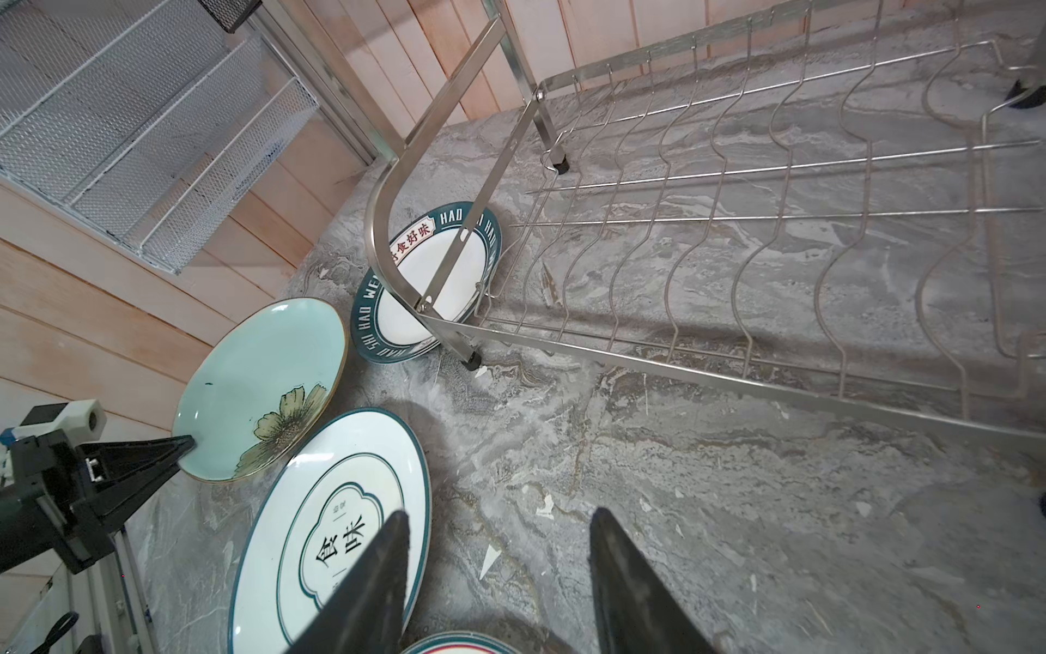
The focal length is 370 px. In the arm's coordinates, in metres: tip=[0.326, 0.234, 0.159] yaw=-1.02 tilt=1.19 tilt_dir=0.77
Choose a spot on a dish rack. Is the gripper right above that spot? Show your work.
Dish rack: pixel (662, 271)
Spot straight below the gripper: (637, 585)
Offset right in the picture ≈ 0.062 m
Offset up in the picture ≈ 0.187 m
Picture right, in the arm's axes = (cos(yaw), sin(yaw)) = (cos(-1.02), sin(-1.02)) = (0.523, -0.852)
Picture up, in the arm's axes = (-sin(yaw), cos(yaw)) = (0.852, 0.523)
Move = offset right × picture right + offset up × picture up = 0.062 × (0.523, -0.852) + 0.187 × (0.852, 0.523) = (0.192, 0.045) m
New position = tip + move = (0.326, 0.234) + (0.192, 0.045) = (0.518, 0.279) m
Distance to move = √(0.192² + 0.045²) = 0.197 m
Lined up (within 0.02 m)? 0.197 ≥ 0.02, so no
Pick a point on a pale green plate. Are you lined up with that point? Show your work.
Pale green plate: pixel (259, 389)
Spot straight below the gripper: (637, 585)
Offset right in the picture ≈ -0.356 m
Offset up in the picture ≈ 0.174 m
Picture right, in the arm's axes = (cos(yaw), sin(yaw)) = (cos(-1.02), sin(-1.02)) = (0.523, -0.852)
Picture up, in the arm's axes = (-sin(yaw), cos(yaw)) = (0.852, 0.523)
Move = offset right × picture right + offset up × picture up = -0.356 × (0.523, -0.852) + 0.174 × (0.852, 0.523) = (-0.038, 0.394) m
New position = tip + move = (0.326, 0.234) + (-0.038, 0.394) = (0.288, 0.628) m
Distance to move = √((-0.038)² + 0.394²) = 0.396 m
Lined up (within 0.02 m)? 0.396 ≥ 0.02, so no
